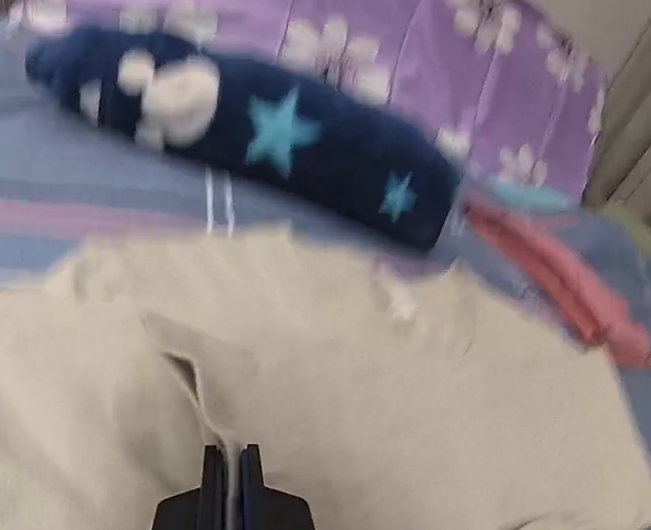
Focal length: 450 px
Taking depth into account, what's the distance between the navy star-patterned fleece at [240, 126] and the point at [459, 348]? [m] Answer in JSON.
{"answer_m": 0.213}
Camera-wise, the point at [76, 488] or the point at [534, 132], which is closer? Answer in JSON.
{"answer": "point at [76, 488]"}
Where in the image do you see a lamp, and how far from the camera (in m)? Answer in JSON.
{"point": null, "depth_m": null}
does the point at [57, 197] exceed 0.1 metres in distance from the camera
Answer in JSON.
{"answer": true}
